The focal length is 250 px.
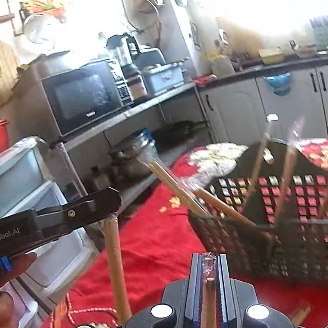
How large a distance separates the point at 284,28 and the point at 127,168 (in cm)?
169.5

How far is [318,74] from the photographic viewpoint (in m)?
1.28

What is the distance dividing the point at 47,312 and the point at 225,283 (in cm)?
101.3

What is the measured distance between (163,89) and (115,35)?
48.0cm

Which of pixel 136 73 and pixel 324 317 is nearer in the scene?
pixel 324 317

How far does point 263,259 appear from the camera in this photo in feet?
0.86

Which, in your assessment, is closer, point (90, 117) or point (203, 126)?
point (90, 117)

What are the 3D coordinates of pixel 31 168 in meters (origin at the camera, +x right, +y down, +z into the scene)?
(-0.500, 0.002, 0.852)

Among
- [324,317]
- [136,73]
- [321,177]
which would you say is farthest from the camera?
[136,73]

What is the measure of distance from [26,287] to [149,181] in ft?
2.52

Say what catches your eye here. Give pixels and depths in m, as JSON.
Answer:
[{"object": "black perforated plastic basket", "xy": [277, 243], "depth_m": 0.234}]

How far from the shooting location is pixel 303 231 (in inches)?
8.15

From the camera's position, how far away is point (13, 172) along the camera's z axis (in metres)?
0.78

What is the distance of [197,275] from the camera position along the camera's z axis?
0.10m

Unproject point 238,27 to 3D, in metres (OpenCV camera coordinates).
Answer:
(0.576, -1.209, 1.897)

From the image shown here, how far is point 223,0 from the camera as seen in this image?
6.279 ft

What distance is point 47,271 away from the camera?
82.9 cm

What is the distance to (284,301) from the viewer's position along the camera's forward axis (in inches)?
9.08
